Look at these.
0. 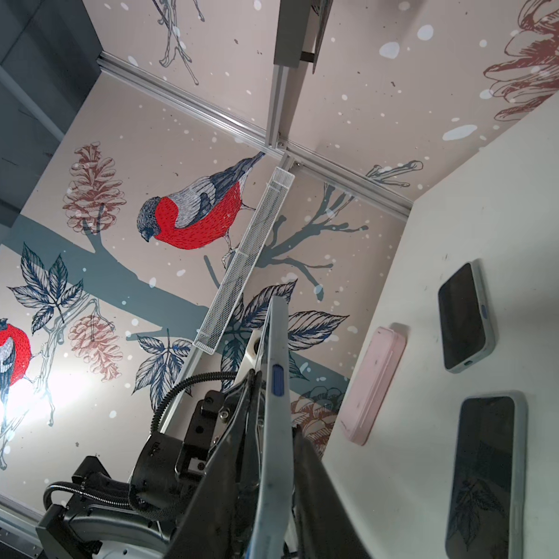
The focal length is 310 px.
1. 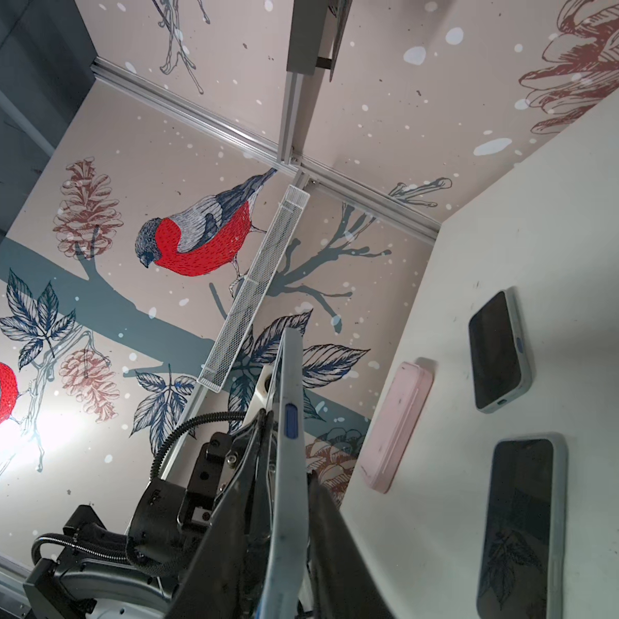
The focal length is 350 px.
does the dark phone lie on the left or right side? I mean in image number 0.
right
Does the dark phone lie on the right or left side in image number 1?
right
